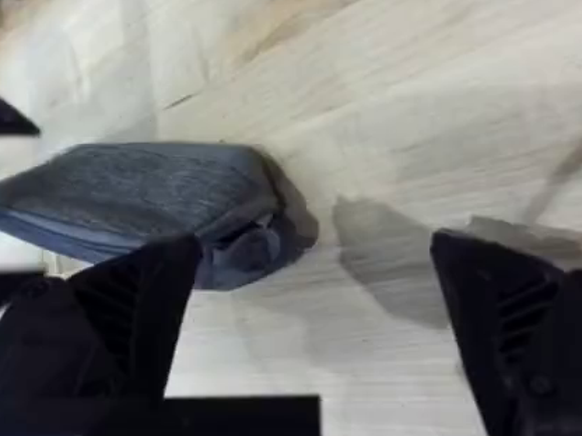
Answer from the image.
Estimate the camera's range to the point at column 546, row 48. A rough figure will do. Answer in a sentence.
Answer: Measured from the camera, the point at column 546, row 48 is 0.19m away.
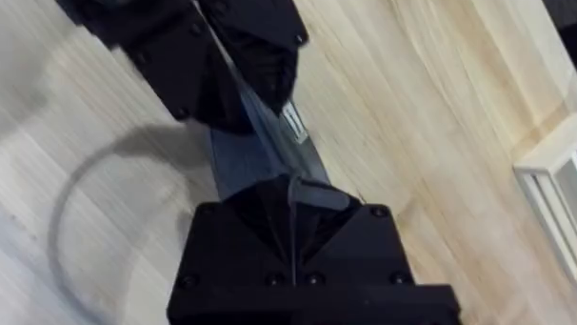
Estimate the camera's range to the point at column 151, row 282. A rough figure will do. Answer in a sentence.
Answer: Measured from the camera, the point at column 151, row 282 is 0.29m away.
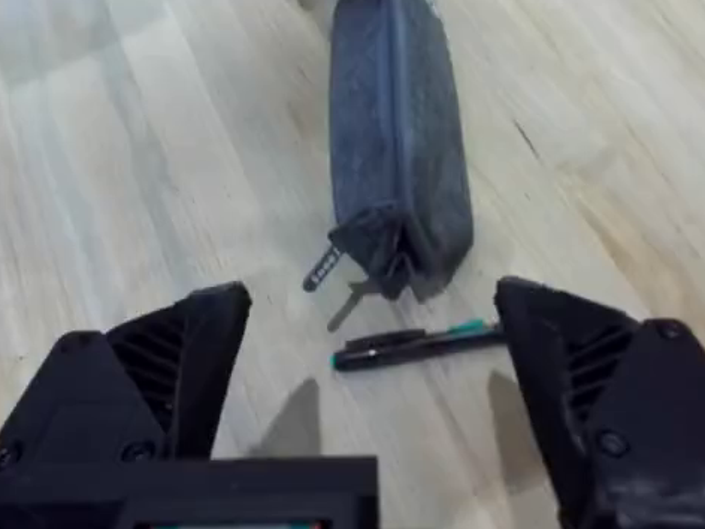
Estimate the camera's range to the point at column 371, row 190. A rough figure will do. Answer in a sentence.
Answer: Measured from the camera, the point at column 371, row 190 is 0.27m away.
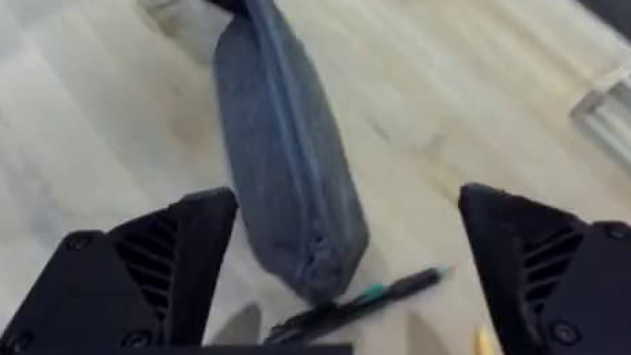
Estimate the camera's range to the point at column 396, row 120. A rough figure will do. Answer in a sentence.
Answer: Measured from the camera, the point at column 396, row 120 is 0.42m away.
